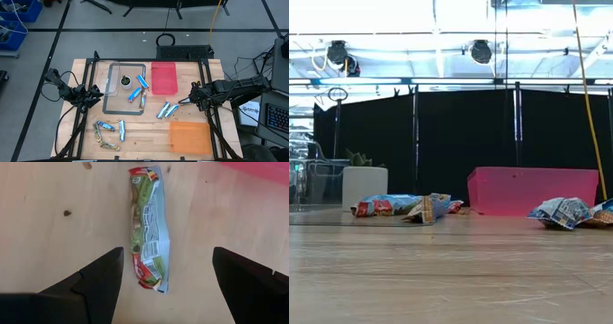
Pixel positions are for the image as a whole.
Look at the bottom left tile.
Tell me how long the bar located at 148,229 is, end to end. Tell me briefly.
close to 0.122 metres
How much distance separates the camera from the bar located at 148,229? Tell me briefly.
Depth: 0.187 metres.
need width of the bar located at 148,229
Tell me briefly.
About 0.038 metres across.
